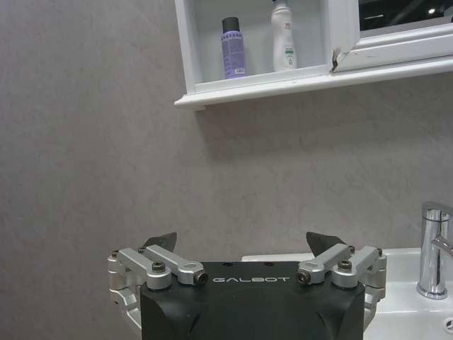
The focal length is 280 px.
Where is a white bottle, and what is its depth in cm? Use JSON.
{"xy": [284, 36], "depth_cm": 56.5}
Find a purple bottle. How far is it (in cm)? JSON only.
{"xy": [233, 48], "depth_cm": 56.1}
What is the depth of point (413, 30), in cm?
44.6
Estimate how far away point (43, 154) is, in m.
0.718
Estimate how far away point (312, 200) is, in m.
0.633
